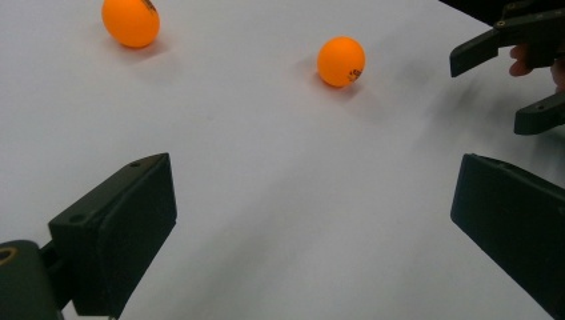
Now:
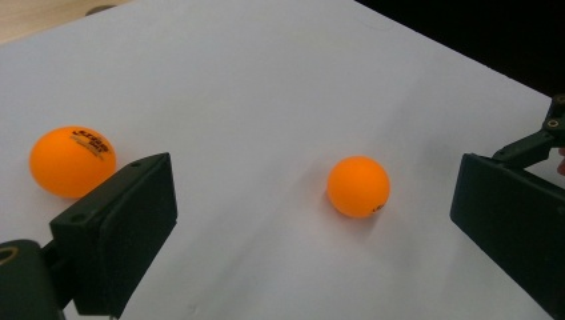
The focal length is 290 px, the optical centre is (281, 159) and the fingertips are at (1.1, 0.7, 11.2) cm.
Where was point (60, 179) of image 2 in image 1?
[124, 22]
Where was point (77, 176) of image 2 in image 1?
[135, 22]
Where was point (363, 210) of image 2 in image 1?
[344, 77]
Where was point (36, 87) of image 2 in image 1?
out of view
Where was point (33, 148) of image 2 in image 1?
[106, 1]
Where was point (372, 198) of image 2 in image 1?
[351, 66]
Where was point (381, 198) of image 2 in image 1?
[359, 65]
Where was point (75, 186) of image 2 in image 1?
[134, 29]
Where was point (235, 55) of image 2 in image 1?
out of view
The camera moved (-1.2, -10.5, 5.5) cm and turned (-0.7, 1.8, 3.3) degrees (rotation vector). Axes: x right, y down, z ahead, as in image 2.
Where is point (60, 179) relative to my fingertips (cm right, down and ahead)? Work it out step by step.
Same point in image 1: (124, 22)
Lens distortion: small
Corrected for the turn = (124, 22) rotated by (0.7, -1.8, -3.3) degrees = (103, 25)
Parallax in y = 25 − 179 = -154 px
Pixels from centre = 25 − 159 = -134 px
Depth = (focal length × move down − pixels from centre × move ahead) / parallax = (290 × (-10.5) − (-134) × 5.5) / (-154) = (-3045 − (-737)) / (-154) = -2308 / (-154) = 15.0 cm
Right of the camera = (x − centre x) × depth / focal length = (60 − 281) × 15.0 / 290 = -11.4 cm
Down from the camera = (y − centre y) × depth / focal length = (179 − 159) × 15.0 / 290 = 1.0 cm
Offset = (right, down, depth) − fingertips = (-11.4, 1.0, 15.0) − (1.1, 0.7, 11.2) = (-12.5, 0.3, 3.8) cm
Would closing now pinch that exact spot? no
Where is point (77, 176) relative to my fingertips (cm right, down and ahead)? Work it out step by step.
Same point in image 1: (135, 22)
Lens distortion: small
Corrected for the turn = (135, 22) rotated by (0.7, -1.8, -3.3) degrees = (115, 24)
Parallax in y = 24 − 176 = -152 px
Pixels from centre = 24 − 159 = -135 px
Depth = (focal length × move down − pixels from centre × move ahead) / parallax = (290 × (-10.5) − (-135) × 5.5) / (-152) = (-3045 − (-742.5)) / (-152) = -2302.5 / (-152) = 15.1 cm
Right of the camera = (x − centre x) × depth / focal length = (77 − 281) × 15.1 / 290 = -10.6 cm
Down from the camera = (y − centre y) × depth / focal length = (176 − 159) × 15.1 / 290 = 0.9 cm
Offset = (right, down, depth) − fingertips = (-10.6, 0.9, 15.1) − (1.1, 0.7, 11.2) = (-11.7, 0.2, 3.9) cm
Would closing now pinch that exact spot? no
